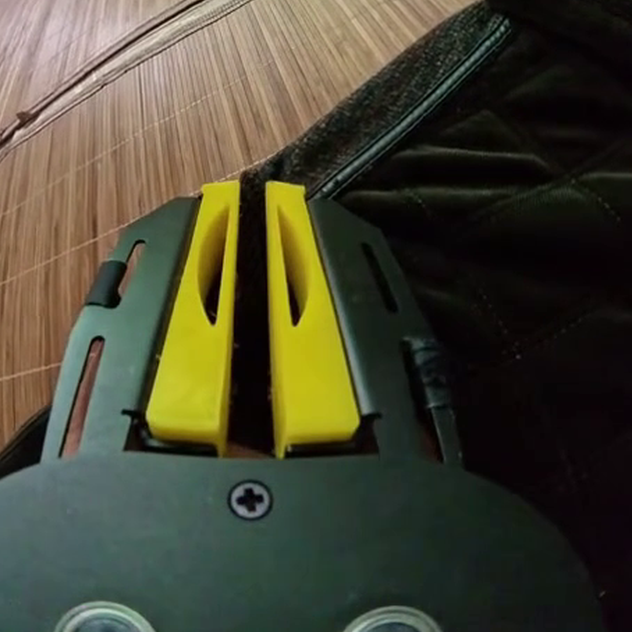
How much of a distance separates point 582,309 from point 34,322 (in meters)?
0.265

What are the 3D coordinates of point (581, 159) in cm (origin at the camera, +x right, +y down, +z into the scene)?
(10.0, -4.9, 12.1)

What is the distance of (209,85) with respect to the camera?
7.66 inches

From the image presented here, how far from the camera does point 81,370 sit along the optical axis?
69mm

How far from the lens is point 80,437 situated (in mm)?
62

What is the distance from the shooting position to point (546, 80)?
12.7 centimetres

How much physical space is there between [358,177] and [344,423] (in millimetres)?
98

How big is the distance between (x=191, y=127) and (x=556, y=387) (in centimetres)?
20.8

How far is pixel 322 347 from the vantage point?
81 mm

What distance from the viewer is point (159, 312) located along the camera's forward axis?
7.9 cm

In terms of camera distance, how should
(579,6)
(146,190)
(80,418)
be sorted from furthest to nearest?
(146,190)
(579,6)
(80,418)

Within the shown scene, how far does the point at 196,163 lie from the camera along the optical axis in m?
0.186

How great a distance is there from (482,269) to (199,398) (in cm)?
9.8

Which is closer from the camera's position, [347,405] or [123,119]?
[347,405]

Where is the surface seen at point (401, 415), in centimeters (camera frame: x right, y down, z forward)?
(1.6, 1.9, 7.4)

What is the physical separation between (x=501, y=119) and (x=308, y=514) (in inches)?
5.71

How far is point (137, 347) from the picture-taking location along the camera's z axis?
0.241 ft

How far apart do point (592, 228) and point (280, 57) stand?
0.574ft

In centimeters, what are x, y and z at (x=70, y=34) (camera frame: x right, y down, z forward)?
(-25.3, -27.9, 27.7)

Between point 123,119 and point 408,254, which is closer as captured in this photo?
point 408,254

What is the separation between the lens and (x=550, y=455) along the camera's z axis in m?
0.113

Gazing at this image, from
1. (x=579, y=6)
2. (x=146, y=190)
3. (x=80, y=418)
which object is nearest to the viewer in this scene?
(x=80, y=418)

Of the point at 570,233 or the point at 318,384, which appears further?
the point at 570,233
